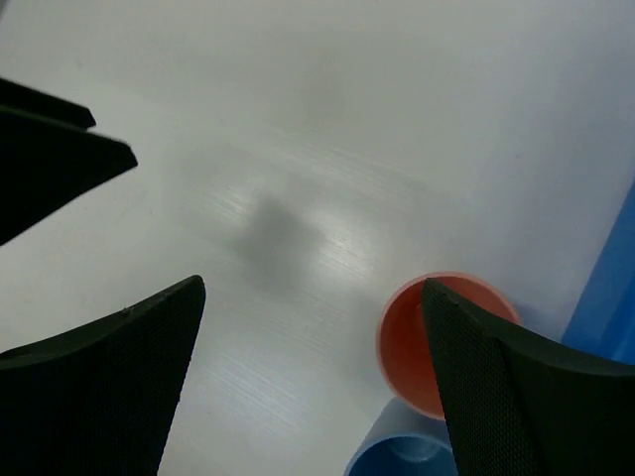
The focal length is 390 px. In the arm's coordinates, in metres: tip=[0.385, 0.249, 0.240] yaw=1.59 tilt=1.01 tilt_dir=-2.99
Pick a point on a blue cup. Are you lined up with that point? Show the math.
Blue cup: pixel (407, 448)
Spot straight below the gripper: (370, 283)
Offset right in the image ≈ 0.031 m
Offset up in the image ≈ -0.143 m
Image right, in the arm's axes = (cos(yaw), sin(yaw)) = (cos(1.59), sin(1.59)) = (-0.019, 1.000)
Image up, in the arm's axes = (-sin(yaw), cos(yaw)) = (-1.000, -0.019)
Move = offset right × image right + offset up × image up = 0.031 × (-0.019, 1.000) + (-0.143) × (-1.000, -0.019) = (0.142, 0.034) m
Target = tip + move = (0.385, 0.249) + (0.142, 0.034) = (0.527, 0.283) m
Length of the move = √(0.142² + 0.034²) = 0.146 m
Lined up (within 0.02 m)? 0.146 ≥ 0.02, so no
